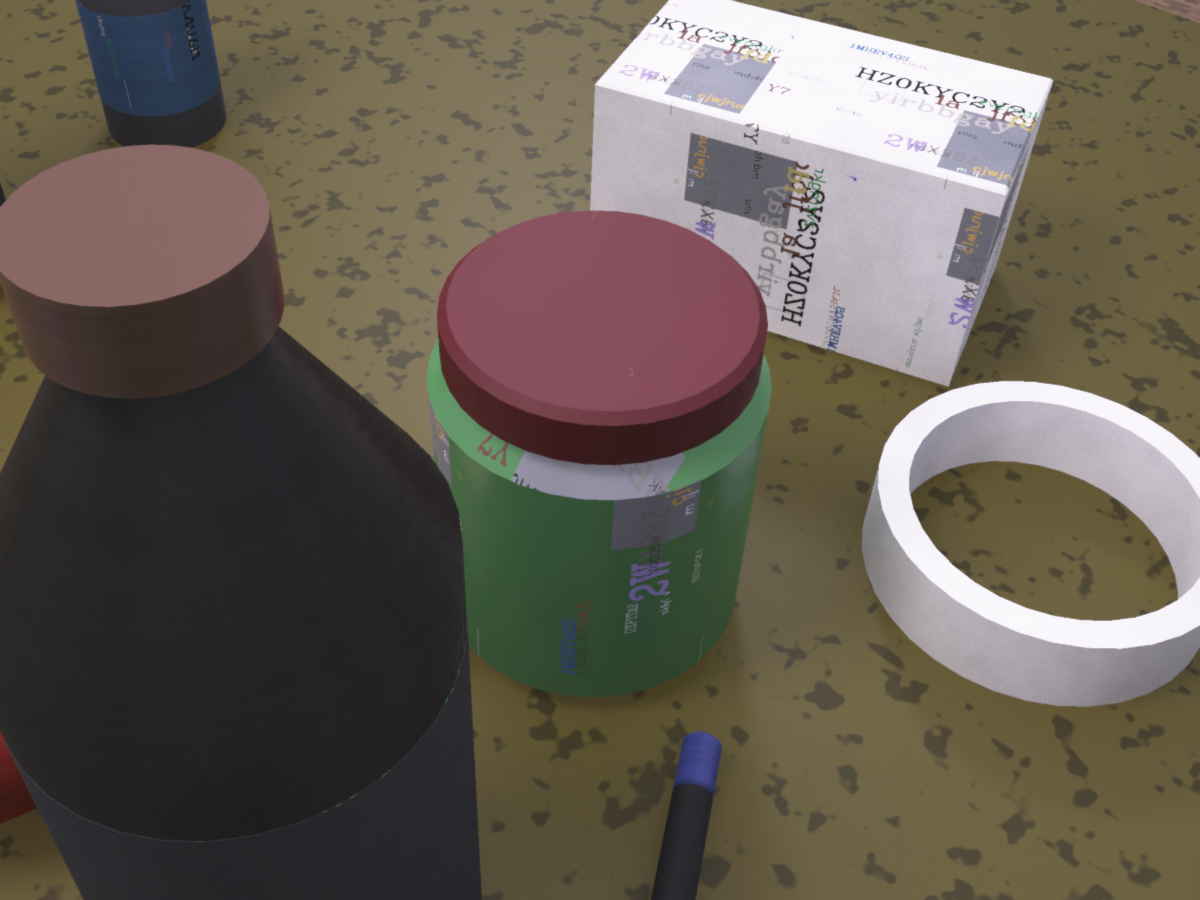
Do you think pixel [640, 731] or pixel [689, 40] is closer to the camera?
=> pixel [640, 731]
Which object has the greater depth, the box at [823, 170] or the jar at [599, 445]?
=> the box
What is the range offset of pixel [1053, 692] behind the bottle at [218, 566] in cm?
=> around 16.9 centimetres
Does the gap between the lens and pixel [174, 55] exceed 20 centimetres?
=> yes
